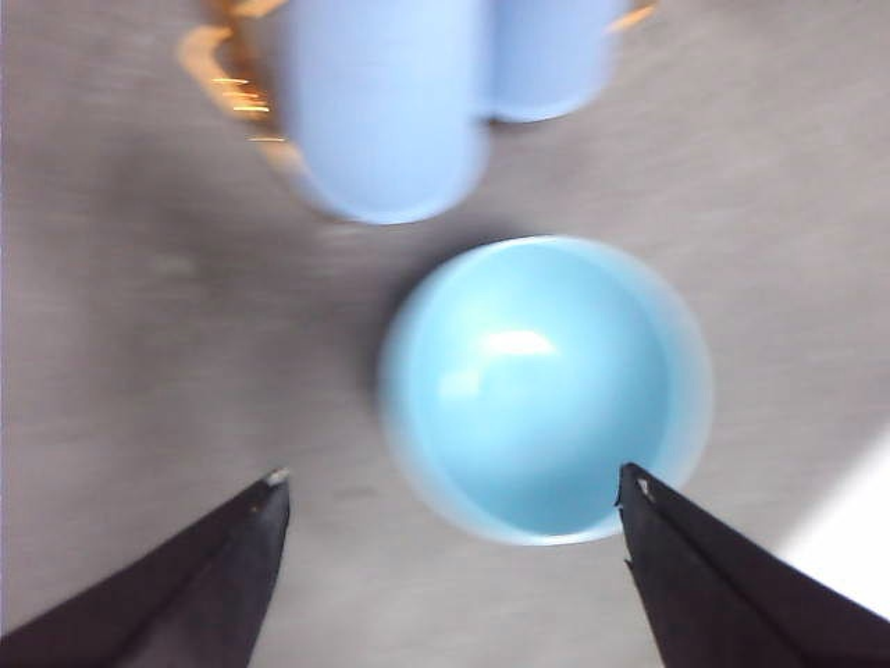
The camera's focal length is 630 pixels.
By how much, and which way, is the bowl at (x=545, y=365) off to the side of the gripper in m?
Answer: right: 0.043 m
if the hand moves 0.1 m straight ahead, does it still fall short of the bowl
Write 1 for yes and 0 for no.
Answer: 1
